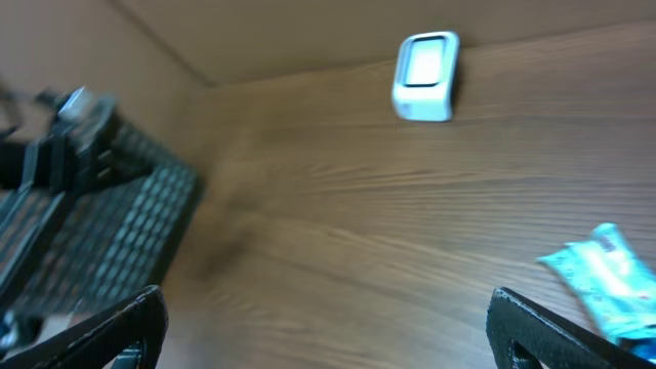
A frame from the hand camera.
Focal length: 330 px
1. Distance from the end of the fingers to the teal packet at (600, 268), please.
37.9 centimetres
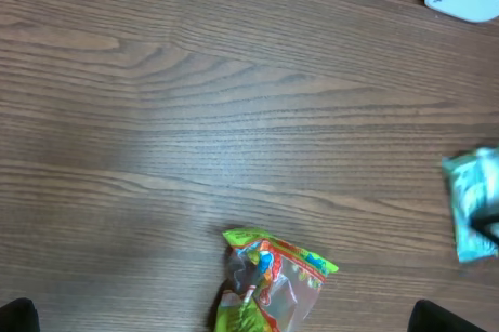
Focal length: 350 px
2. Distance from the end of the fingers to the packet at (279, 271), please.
21.7 centimetres
